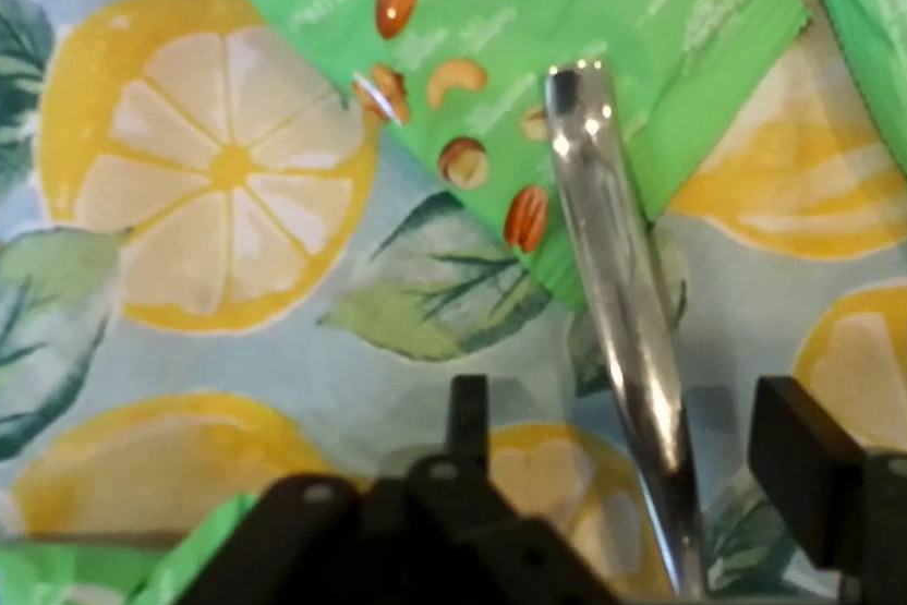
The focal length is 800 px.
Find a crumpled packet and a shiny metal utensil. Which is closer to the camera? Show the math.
Crumpled packet: at (32, 603), depth ≈ 14.4 cm
Shiny metal utensil: at (620, 276), depth ≈ 17.2 cm
Depths: 14.4 < 17.2
Closer to the camera: crumpled packet
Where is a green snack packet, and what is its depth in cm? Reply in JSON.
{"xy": [480, 52], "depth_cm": 16.9}
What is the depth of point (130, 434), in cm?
17.5
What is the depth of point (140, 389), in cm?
17.6
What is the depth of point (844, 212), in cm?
18.3
